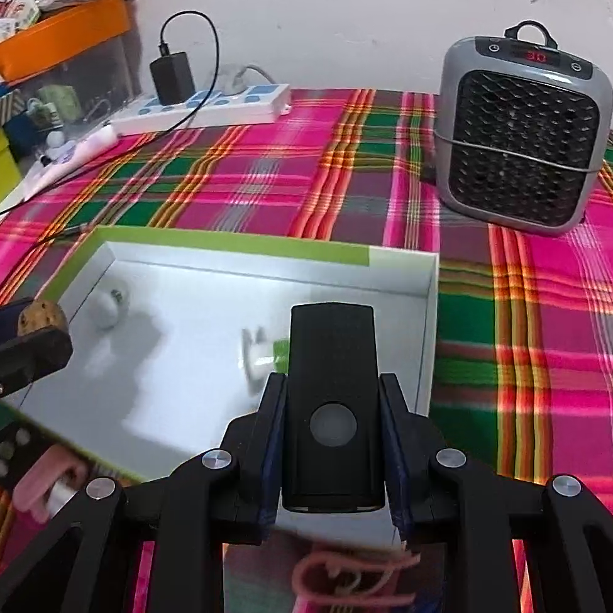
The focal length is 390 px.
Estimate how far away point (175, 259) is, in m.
0.252
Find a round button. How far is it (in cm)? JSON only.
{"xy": [334, 427], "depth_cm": 10.1}
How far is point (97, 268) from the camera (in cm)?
25.4
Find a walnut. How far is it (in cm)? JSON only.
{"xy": [42, 316], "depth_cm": 13.0}
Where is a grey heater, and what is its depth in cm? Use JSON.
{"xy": [523, 131], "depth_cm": 20.5}
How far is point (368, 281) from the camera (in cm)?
22.5
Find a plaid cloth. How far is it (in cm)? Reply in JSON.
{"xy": [583, 338], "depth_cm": 19.7}
